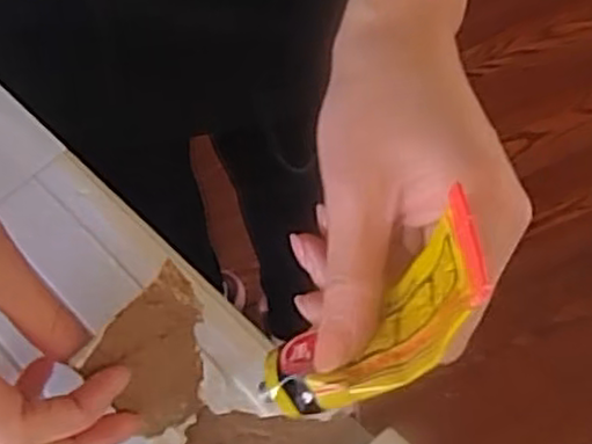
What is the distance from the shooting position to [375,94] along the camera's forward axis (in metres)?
0.263

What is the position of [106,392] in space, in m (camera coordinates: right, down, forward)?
(-0.065, 0.058, 0.268)

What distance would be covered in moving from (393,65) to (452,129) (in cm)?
2.9

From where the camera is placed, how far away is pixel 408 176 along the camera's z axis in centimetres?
25.5

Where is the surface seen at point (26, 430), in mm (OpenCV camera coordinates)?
(-87, 67, 250)

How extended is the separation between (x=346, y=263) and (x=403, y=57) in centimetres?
7.1

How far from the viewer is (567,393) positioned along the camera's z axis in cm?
111.1

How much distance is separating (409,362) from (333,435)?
8.4 cm

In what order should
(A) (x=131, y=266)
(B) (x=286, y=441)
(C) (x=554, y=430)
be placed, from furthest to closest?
1. (C) (x=554, y=430)
2. (A) (x=131, y=266)
3. (B) (x=286, y=441)

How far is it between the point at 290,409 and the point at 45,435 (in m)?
0.081

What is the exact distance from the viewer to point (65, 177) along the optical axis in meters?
0.371

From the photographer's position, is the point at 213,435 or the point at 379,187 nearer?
the point at 379,187

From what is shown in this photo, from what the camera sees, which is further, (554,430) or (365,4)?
(554,430)

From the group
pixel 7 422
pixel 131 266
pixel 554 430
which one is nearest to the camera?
pixel 7 422

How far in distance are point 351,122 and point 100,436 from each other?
0.460ft

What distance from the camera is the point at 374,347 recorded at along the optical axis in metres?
0.260

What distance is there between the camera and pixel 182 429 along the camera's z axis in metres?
0.314

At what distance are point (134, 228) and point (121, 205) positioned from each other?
15 mm

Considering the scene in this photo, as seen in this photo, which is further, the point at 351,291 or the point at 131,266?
the point at 131,266

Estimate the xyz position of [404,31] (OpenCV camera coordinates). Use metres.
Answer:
(0.036, -0.064, 0.269)

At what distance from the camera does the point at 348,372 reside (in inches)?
10.06

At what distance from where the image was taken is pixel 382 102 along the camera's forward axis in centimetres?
26.1

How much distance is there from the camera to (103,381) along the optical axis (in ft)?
0.885
